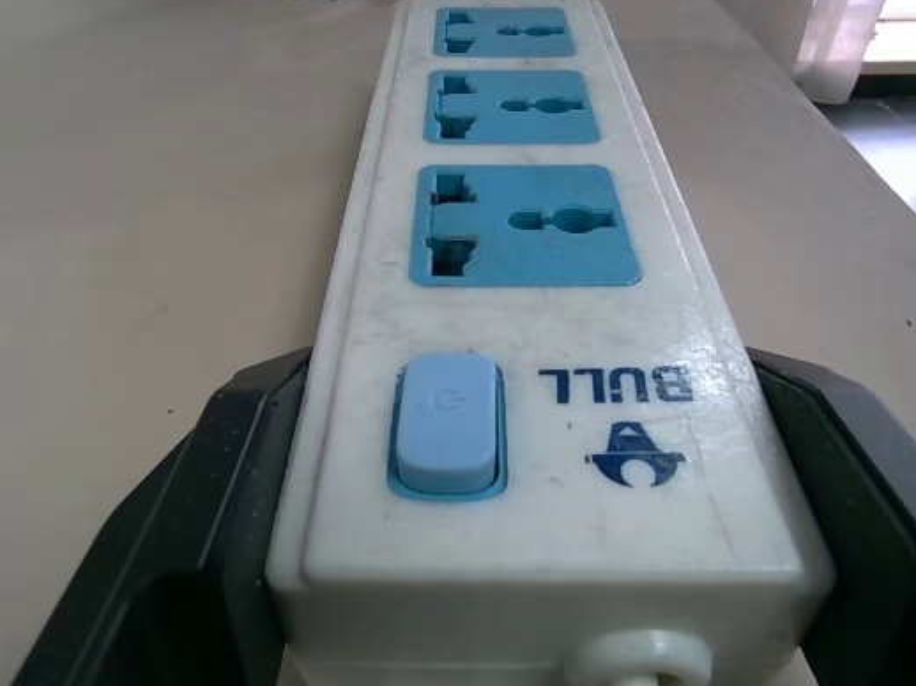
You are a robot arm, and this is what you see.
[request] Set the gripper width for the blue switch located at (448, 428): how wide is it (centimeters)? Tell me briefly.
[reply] Probably around 1.2 centimetres.
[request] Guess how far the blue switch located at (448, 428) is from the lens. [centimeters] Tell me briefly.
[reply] The depth is 7.4 centimetres.
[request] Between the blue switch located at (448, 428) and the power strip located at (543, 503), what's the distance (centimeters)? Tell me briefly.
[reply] I'd say 1.2 centimetres.
